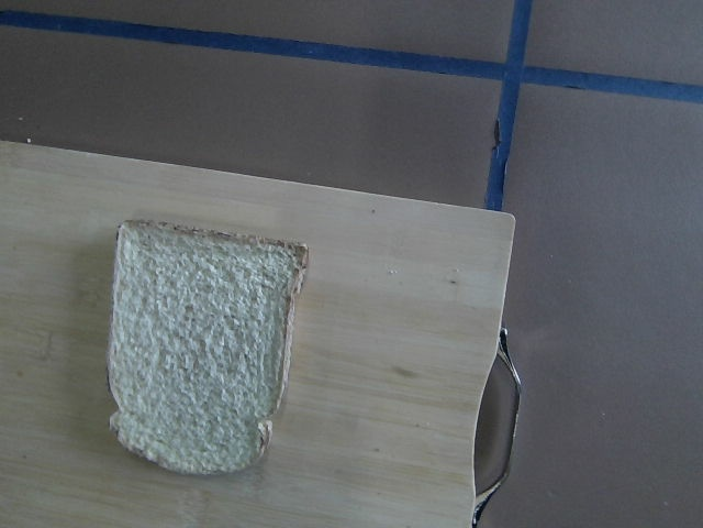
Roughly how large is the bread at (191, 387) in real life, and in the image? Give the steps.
Actual size ~ 14.5 cm
Edges: (179, 472), (214, 232)
Apparent size = sqrt((214 - 179)**2 + (472 - 232)**2) = 243 px
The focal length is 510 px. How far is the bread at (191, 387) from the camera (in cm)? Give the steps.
Depth = focal length * actual size / apparent size = 510 * 14.5 / 243 = 30.4 cm
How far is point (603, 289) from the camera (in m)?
0.301
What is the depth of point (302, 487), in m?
0.300
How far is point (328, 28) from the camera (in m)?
0.317
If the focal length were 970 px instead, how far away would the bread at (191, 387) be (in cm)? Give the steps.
Depth = focal length * actual size / apparent size = 970 * 14.5 / 243 = 57.9 cm
